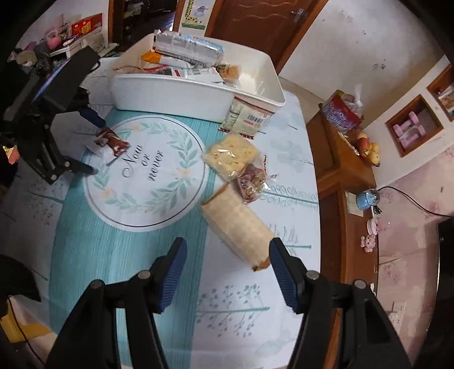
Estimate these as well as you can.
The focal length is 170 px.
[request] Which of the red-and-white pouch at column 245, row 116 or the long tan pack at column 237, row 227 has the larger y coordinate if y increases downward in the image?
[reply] the long tan pack
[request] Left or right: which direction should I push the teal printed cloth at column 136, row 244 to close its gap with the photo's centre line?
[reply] right
